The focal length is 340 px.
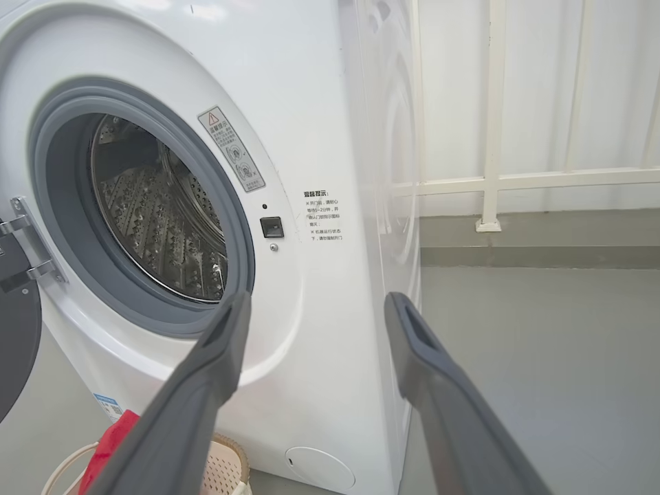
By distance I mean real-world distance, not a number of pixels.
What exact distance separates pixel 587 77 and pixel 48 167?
1121mm

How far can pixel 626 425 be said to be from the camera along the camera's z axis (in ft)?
1.811

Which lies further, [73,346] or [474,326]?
[474,326]

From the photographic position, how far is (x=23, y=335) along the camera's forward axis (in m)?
0.438

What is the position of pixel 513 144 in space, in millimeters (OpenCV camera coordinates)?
(500, -281, 952)

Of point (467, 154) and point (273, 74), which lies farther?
point (467, 154)

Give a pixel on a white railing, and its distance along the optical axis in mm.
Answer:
[493, 138], 928 mm

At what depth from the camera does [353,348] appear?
1.124ft

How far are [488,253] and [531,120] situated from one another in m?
0.368

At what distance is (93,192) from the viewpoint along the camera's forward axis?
46.9 cm

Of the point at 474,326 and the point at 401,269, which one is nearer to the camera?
the point at 401,269

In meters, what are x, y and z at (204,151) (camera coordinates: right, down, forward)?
(-0.120, -0.092, 0.314)

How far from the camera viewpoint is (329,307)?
0.329 metres

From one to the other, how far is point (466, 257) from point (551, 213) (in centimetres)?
31.4

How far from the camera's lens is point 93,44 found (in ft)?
0.955

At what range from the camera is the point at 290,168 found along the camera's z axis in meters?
0.276

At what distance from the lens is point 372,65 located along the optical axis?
289 millimetres

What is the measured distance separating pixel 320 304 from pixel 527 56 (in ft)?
2.933
